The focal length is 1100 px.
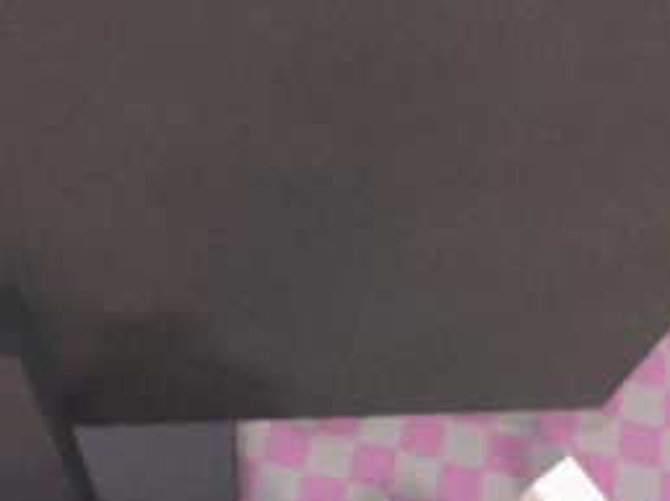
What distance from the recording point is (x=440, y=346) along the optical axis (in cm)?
48.0

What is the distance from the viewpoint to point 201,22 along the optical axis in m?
0.275

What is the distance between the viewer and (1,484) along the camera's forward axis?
52.5cm

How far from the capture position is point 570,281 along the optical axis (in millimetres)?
430

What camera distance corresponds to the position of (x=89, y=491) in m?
0.605

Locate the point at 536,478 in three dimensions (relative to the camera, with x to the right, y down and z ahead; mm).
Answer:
(122, 138, 678)

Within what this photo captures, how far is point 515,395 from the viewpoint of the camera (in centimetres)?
54.4

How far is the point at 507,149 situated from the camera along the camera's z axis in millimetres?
340

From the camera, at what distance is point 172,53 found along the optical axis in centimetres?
28.5

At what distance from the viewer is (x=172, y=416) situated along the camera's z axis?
53.6 centimetres
